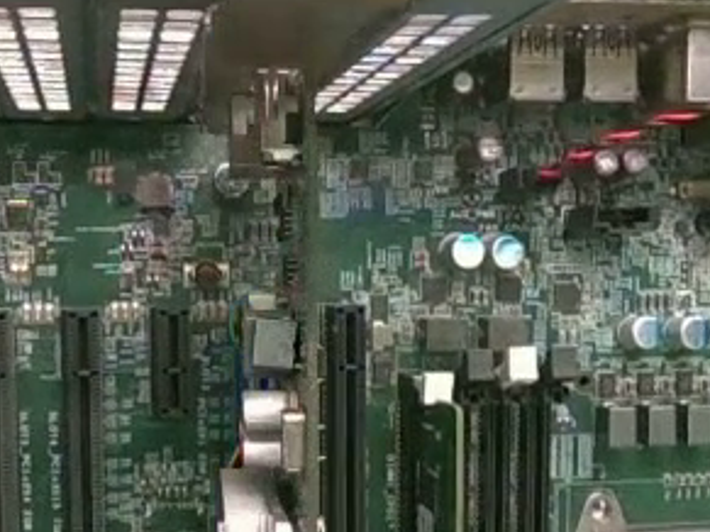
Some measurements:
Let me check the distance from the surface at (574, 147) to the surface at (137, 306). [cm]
approx. 11.5 centimetres
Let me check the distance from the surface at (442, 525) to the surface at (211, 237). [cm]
approx. 8.8 centimetres
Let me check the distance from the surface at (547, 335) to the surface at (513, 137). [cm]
approx. 5.0 centimetres
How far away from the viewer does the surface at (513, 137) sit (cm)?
approx. 24.7 centimetres
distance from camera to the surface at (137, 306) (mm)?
approx. 222 millimetres
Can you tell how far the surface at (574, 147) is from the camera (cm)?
approx. 25.1 centimetres
